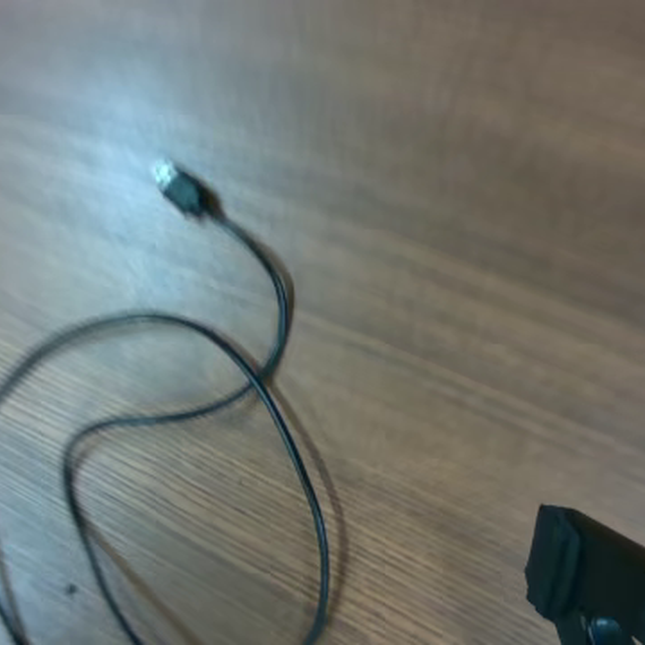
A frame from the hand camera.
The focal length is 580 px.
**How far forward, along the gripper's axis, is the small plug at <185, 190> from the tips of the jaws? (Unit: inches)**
7.2

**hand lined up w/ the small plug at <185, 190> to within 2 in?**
Yes

